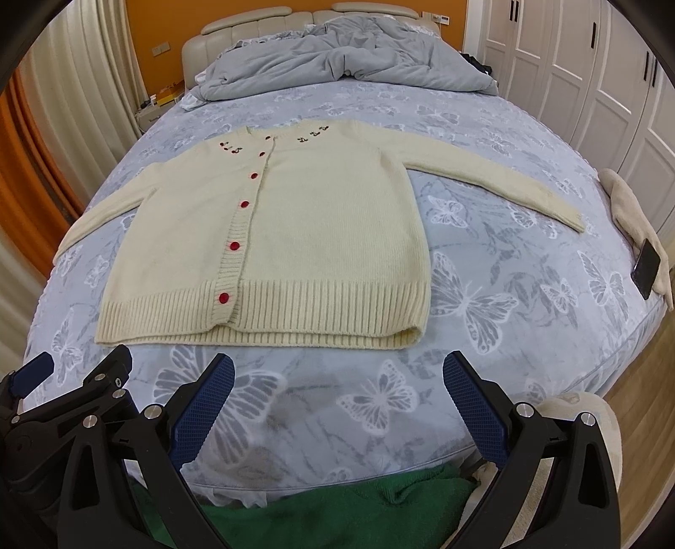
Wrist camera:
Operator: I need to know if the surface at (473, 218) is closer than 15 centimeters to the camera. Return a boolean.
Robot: false
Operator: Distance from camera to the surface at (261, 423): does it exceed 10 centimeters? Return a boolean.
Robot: true
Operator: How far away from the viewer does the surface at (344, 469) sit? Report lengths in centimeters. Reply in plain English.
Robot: The surface at (344, 469) sits 19.5 centimeters from the camera.
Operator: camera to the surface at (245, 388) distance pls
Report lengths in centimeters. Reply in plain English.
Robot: From the viewpoint of this photo, the surface at (245, 388) is 23.4 centimeters away.
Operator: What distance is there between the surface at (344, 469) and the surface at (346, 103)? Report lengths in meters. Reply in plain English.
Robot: Straight-line distance, the surface at (344, 469) to the surface at (346, 103): 0.867 meters.
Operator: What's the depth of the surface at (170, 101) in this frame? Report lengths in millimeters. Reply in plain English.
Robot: In camera coordinates, the surface at (170, 101) has a depth of 1214 millimeters.
